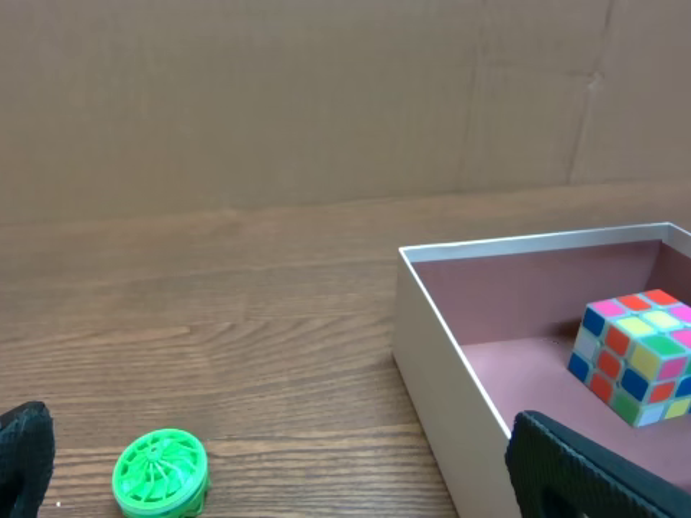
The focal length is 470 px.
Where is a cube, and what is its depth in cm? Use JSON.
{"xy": [654, 354], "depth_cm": 25.7}
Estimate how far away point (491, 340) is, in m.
0.354
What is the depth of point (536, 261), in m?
0.320
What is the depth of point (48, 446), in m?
0.093
